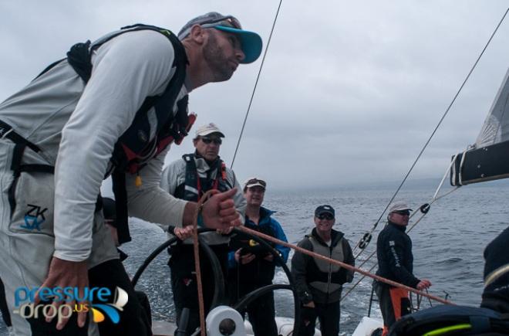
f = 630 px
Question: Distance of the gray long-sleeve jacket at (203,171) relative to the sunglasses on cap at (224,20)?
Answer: 1.84 metres.

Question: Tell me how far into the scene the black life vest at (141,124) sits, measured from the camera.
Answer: 2.03 metres.

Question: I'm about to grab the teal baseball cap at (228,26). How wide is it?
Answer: 0.17 metres.

